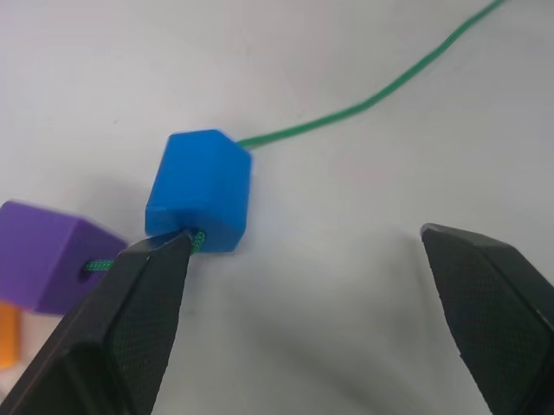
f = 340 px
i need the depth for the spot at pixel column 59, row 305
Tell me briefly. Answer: That's 10 cm.
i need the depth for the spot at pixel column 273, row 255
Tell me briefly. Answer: That's 12 cm.
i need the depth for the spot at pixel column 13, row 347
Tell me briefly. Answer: That's 12 cm.
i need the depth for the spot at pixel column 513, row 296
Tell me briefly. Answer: That's 6 cm.
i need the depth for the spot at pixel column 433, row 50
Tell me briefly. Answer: That's 15 cm.
